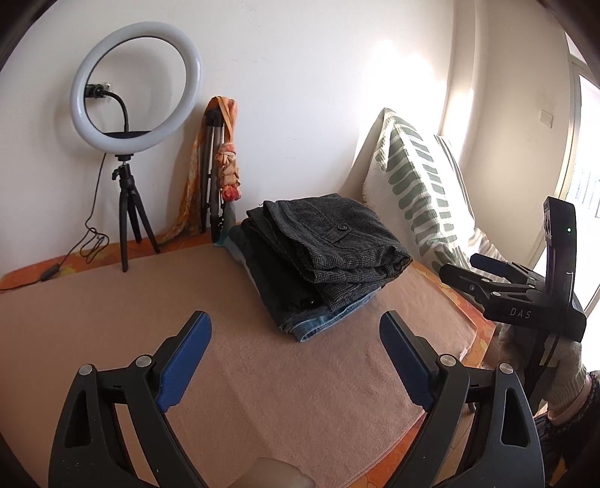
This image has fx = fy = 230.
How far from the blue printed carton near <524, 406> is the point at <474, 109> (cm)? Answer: blue printed carton not found
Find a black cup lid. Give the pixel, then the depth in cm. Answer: not in view
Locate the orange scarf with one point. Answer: <221, 158>
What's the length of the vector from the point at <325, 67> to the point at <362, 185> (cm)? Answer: 45.1 cm
